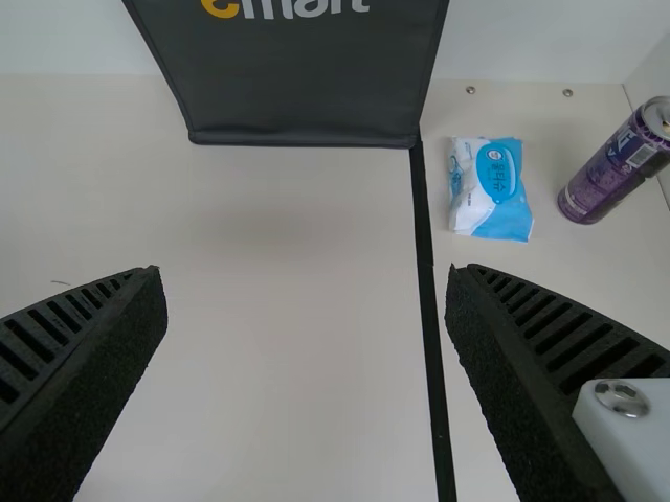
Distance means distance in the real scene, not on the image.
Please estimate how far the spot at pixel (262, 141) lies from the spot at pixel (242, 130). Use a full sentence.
The real-world distance between the spot at pixel (262, 141) and the spot at pixel (242, 130) is approximately 2.9 centimetres.
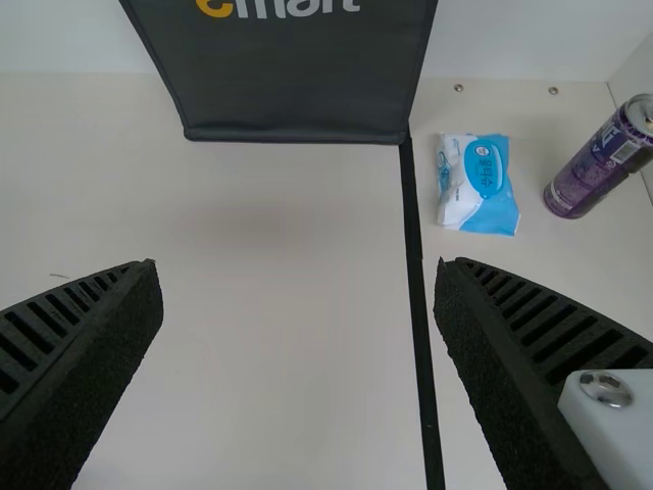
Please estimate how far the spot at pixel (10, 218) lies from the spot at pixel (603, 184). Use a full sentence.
The real-world distance between the spot at pixel (10, 218) and the spot at pixel (603, 184) is approximately 69.0 centimetres.
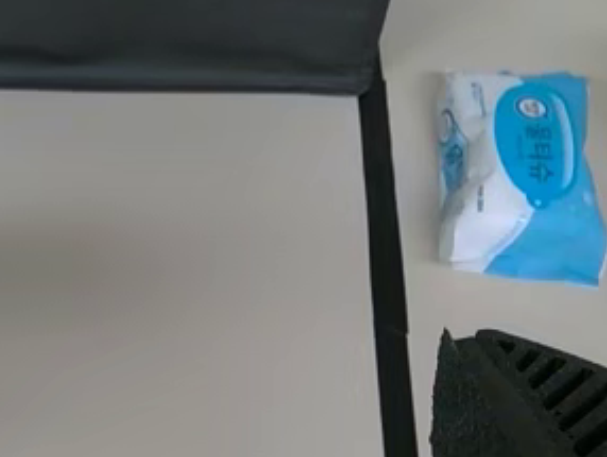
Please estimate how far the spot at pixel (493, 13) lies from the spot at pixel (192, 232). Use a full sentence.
The real-world distance between the spot at pixel (493, 13) and the spot at pixel (192, 232) is approximately 27.3 centimetres.
